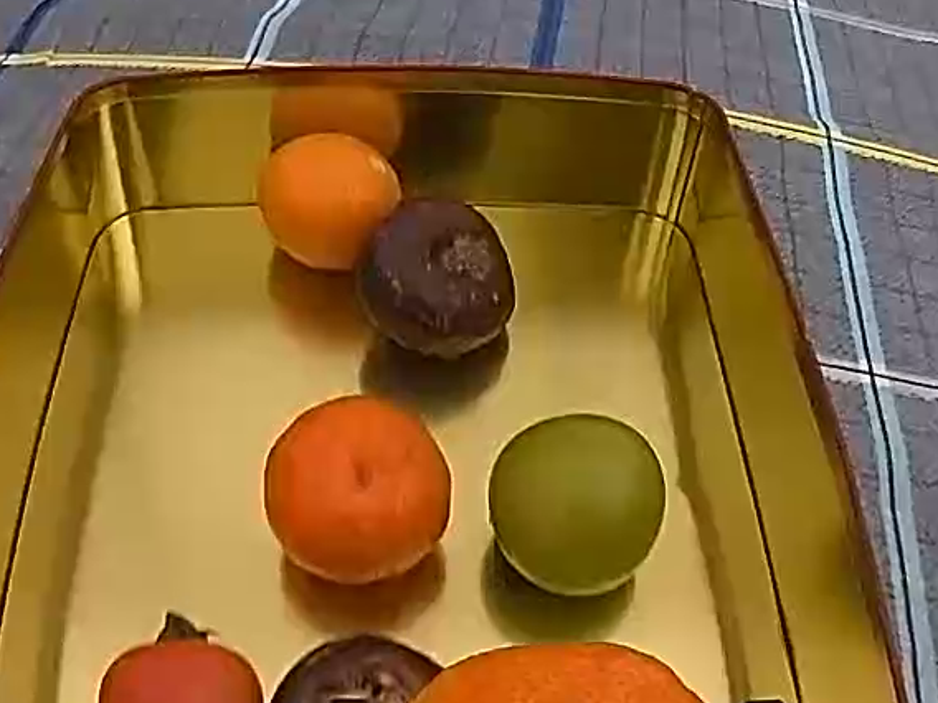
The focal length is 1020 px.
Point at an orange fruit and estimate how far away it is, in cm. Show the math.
Location: (327, 198)
Edge pixels: (282, 253), (361, 139)
Span in the image = sqrt((361 - 282)^2 + (253 - 139)^2) = 139 px
Physical span ≈ 3.6 cm
Depth = focal length * physical span / span in the image = 1020 * 3.6 / 139 = 26.4 cm
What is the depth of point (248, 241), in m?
0.28
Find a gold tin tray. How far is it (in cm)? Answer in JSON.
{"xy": [18, 405], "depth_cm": 20.9}
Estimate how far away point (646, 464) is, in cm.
21.1
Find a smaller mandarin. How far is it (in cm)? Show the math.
Location: (354, 489)
Edge pixels: (357, 395), (357, 588)
Span in the image = 588 - 395 = 193 px
Physical span ≈ 3.9 cm
Depth = focal length * physical span / span in the image = 1020 * 3.9 / 193 = 20.6 cm
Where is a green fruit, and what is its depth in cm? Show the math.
Location: (573, 504)
Edge pixels: (567, 413), (590, 600)
Span in the image = sqrt((590 - 567)^2 + (600 - 413)^2) = 188 px
Physical span ≈ 3.9 cm
Depth = focal length * physical span / span in the image = 1020 * 3.9 / 188 = 21.2 cm
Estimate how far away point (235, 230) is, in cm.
27.6
